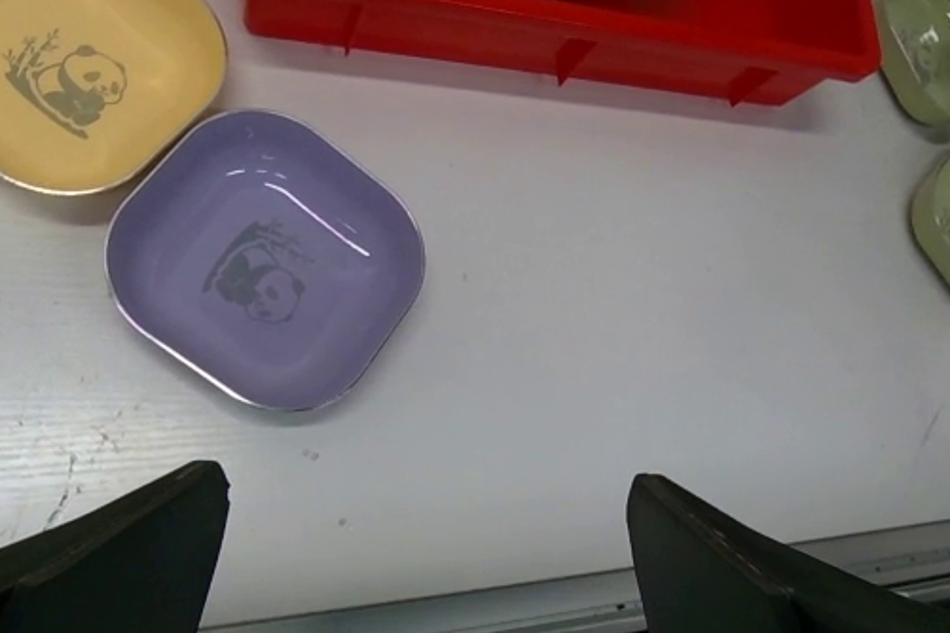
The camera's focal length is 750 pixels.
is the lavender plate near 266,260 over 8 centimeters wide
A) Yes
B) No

A)

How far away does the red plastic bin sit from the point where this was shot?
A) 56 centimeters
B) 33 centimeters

A)

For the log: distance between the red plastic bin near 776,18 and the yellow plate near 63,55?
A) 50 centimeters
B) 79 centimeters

A)

